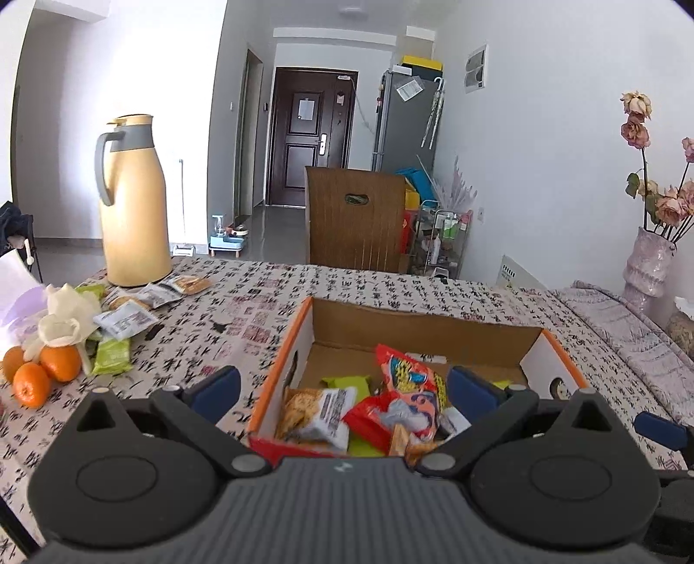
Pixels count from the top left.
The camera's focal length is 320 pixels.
point column 151, row 47 z-depth (cm) ... 182.5
the red chip bag at column 410, row 375 z-depth (cm) ... 34.0
the yellow thermos at column 132, row 204 z-depth (cm) ... 45.5
the cardboard box at column 417, row 323 z-depth (cm) ... 39.9
point column 449, row 169 z-depth (cm) ... 243.3
point column 207, row 90 z-depth (cm) ... 208.5
